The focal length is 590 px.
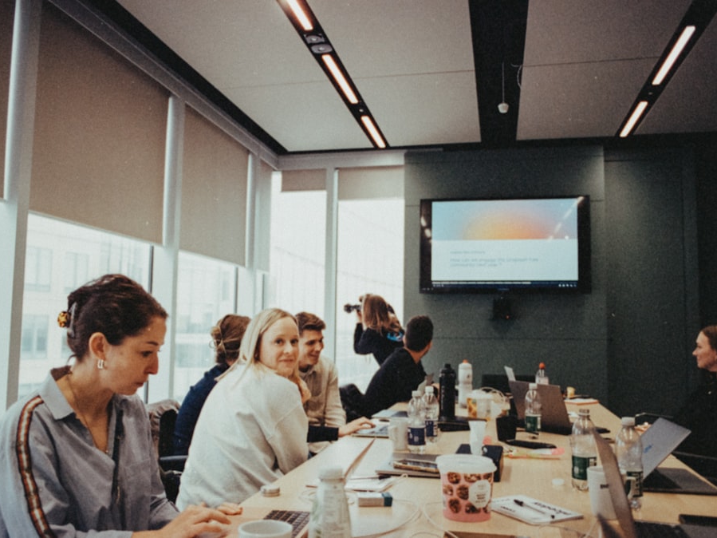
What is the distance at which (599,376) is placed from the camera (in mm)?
5399

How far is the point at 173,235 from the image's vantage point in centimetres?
452

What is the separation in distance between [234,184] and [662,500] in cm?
467

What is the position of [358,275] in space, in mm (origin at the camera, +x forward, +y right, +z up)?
(6391, 0, -74)

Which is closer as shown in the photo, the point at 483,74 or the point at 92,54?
the point at 92,54

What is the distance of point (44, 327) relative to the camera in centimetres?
337

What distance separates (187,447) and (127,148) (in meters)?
2.09

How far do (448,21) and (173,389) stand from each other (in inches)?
127

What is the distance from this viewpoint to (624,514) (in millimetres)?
1013

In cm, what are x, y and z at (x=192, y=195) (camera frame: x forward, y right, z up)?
(485, -135, 60)

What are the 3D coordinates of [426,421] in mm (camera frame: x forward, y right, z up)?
(2523, 289, -651)

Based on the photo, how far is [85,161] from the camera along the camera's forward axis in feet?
11.8

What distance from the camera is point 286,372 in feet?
8.08

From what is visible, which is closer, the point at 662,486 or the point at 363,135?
the point at 662,486

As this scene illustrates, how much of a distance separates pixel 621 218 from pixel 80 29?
188 inches

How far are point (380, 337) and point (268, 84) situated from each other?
2.17 meters

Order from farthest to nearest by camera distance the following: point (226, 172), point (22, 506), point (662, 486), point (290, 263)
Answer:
point (290, 263)
point (226, 172)
point (662, 486)
point (22, 506)

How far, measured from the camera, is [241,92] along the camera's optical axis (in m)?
4.66

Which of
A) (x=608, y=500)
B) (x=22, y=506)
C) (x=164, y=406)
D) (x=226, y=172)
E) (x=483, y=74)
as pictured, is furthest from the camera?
(x=226, y=172)

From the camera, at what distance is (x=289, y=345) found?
8.06 ft

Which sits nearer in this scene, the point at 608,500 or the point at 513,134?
the point at 608,500

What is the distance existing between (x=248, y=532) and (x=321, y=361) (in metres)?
2.43

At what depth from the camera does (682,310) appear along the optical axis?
17.9ft
